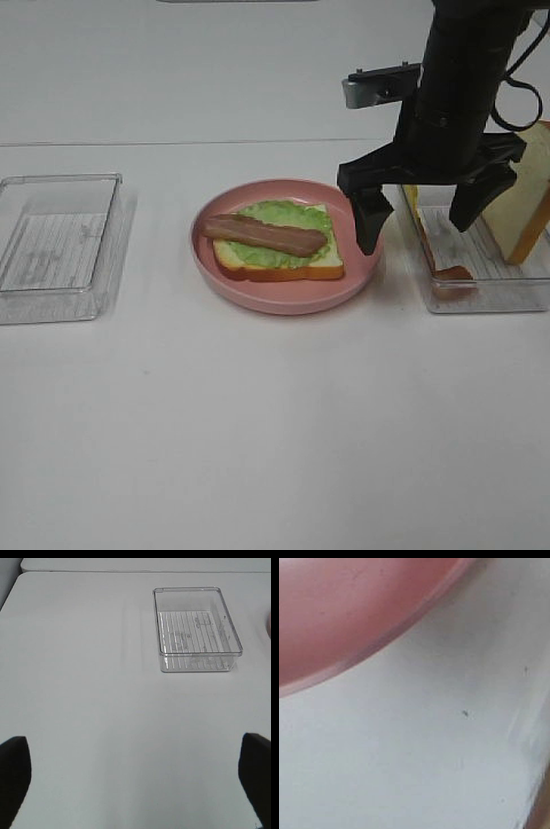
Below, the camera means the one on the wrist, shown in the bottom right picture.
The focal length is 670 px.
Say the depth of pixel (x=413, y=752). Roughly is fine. Around 0.22 m.
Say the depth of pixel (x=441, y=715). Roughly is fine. Around 0.21 m.
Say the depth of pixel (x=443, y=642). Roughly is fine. Around 0.20 m.
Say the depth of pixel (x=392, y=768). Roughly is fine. Around 0.22 m.
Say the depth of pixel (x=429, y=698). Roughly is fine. Around 0.21 m.
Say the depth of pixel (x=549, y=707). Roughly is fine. Around 0.21 m.
